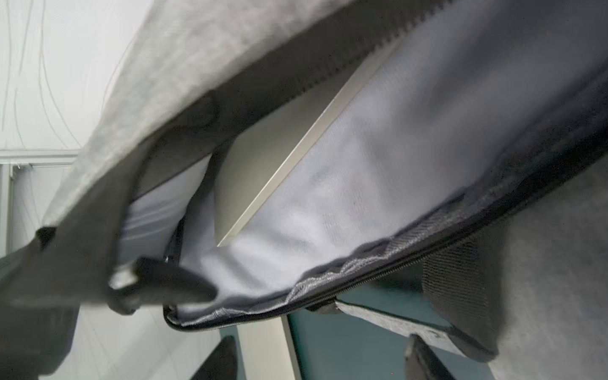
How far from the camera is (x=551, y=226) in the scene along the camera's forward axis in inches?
4.30

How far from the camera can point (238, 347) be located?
51.2cm

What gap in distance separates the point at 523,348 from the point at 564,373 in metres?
0.015

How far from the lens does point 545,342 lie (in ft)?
0.374

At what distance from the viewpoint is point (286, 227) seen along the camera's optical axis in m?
0.194

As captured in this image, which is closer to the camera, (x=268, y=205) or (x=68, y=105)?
(x=268, y=205)

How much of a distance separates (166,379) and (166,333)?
0.295 ft

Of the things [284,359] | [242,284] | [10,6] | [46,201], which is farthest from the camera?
[46,201]

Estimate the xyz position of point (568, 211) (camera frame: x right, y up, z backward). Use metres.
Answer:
(0.100, -0.008, -0.105)

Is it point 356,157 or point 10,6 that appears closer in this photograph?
point 356,157

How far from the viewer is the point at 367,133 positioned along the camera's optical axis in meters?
0.144

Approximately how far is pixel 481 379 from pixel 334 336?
0.138 m

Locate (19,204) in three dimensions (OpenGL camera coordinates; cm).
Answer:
(-65.0, -3.2, -66.9)

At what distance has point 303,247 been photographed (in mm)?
186

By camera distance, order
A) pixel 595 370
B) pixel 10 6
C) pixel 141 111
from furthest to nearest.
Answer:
pixel 10 6, pixel 595 370, pixel 141 111

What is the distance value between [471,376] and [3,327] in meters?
0.269

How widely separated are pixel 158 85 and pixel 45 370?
0.214 m

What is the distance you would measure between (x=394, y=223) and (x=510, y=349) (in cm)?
7.2

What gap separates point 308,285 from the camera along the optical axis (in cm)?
18.1

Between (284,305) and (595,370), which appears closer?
(595,370)

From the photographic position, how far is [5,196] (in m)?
0.657

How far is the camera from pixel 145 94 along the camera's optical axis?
0.235ft

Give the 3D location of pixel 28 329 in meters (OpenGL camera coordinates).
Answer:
(-0.163, -0.077, -0.173)
